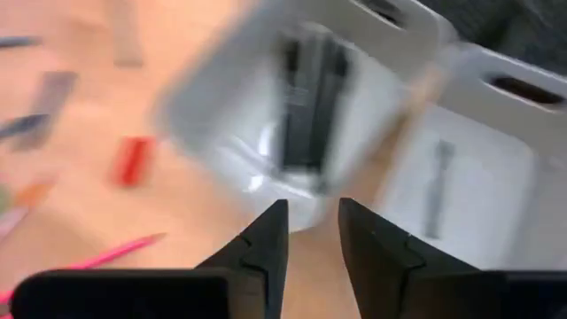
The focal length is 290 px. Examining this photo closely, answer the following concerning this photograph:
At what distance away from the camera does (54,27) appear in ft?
1.026

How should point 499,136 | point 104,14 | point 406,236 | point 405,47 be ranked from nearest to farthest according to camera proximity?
point 406,236 < point 405,47 < point 499,136 < point 104,14

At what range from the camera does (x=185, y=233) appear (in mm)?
268

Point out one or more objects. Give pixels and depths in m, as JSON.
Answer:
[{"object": "grey crayon", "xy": [438, 190], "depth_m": 0.262}]

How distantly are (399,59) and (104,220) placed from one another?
313 millimetres

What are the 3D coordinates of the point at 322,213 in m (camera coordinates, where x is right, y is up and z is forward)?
(0.035, -0.048, 0.265)

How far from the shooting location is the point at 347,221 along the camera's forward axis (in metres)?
0.089

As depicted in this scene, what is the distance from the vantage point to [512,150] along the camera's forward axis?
0.868 ft

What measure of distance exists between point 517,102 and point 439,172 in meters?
0.081

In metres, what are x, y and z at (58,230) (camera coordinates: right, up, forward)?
(-0.217, -0.067, 0.272)

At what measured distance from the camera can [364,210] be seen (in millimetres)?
92

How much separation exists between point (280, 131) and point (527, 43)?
254 millimetres

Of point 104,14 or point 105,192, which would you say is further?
point 104,14

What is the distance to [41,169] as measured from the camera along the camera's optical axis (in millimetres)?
284

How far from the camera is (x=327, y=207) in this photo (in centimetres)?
26.6

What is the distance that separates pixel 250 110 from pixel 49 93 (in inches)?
8.47

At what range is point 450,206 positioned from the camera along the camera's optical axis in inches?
10.18

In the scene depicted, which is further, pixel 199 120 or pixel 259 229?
pixel 199 120
